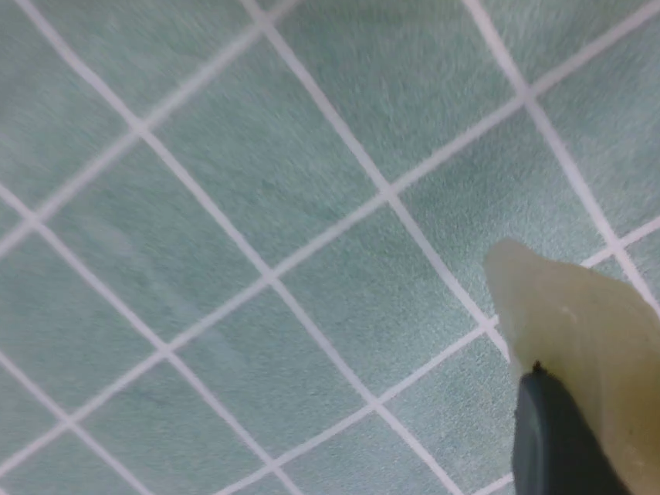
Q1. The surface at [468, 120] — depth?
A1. Roughly 17.3cm.

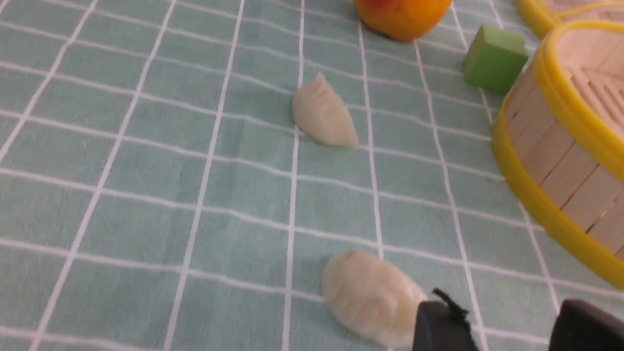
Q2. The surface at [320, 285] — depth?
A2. Roughly 26.6cm.

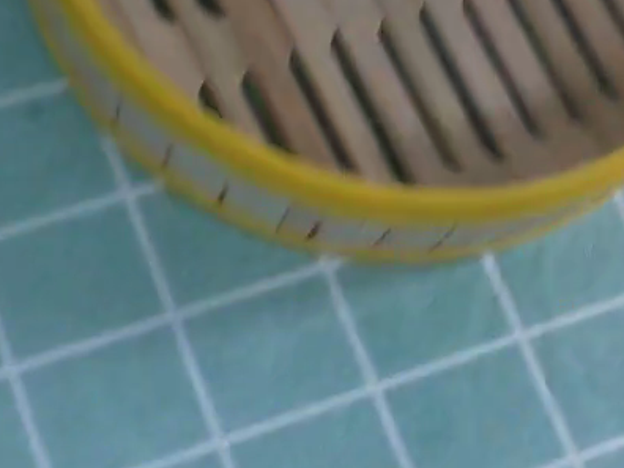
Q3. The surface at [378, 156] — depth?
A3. Roughly 40.2cm.

